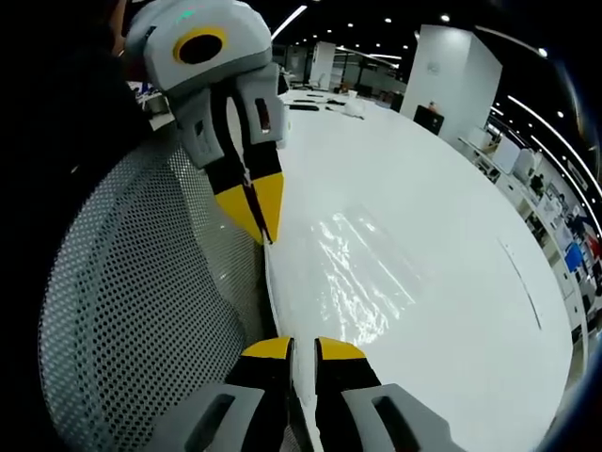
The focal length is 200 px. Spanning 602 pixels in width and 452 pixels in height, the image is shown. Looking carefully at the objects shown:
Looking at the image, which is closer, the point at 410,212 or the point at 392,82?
the point at 410,212

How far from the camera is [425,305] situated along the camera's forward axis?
0.211 meters

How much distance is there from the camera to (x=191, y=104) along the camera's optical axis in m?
0.098

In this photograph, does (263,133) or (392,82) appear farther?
(392,82)

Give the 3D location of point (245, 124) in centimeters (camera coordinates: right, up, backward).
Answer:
(-3.8, 7.9, -11.4)

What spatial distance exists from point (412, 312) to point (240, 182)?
9.09 inches

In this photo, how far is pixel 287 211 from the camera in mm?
288

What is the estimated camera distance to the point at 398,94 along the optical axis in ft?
7.637

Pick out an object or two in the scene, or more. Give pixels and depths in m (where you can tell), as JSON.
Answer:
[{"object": "table", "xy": [470, 188]}, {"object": "bag", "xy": [369, 276], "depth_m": 0.232}]

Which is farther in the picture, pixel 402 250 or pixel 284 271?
pixel 402 250

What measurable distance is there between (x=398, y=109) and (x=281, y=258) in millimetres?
3501

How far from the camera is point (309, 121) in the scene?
1.986 ft

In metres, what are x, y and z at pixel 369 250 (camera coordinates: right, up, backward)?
(0.092, -0.012, -0.260)

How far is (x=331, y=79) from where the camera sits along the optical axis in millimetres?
4275

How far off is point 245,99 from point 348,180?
0.960 ft

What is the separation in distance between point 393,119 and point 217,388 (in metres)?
1.389

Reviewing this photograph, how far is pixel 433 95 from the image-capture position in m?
1.634

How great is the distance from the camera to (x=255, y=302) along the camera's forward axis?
19.9 cm
